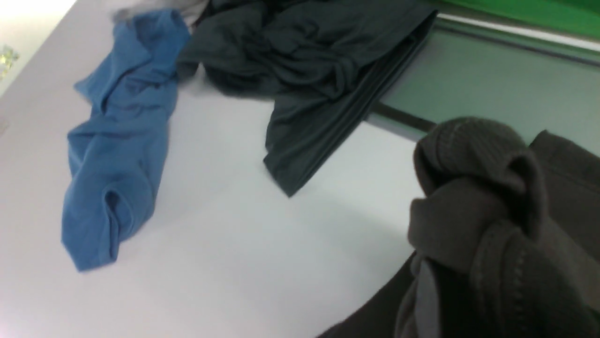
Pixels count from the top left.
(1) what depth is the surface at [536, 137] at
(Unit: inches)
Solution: 11.5
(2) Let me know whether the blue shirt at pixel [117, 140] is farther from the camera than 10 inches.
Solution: Yes.
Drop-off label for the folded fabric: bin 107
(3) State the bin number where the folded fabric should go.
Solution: The folded fabric should go in bin 107.
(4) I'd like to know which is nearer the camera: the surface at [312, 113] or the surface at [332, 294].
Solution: surface at [332, 294]
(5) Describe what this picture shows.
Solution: Several crumpled pieces of fabric, one blue and others dark, lie on a white surface, with a green area at the upper right.
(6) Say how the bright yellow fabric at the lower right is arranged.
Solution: The fabric at the lower right is dark grey or black rather than yellow, and it is bunched up.
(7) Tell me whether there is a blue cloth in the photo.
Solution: Yes, a crumpled blue cloth is lying on the left side.
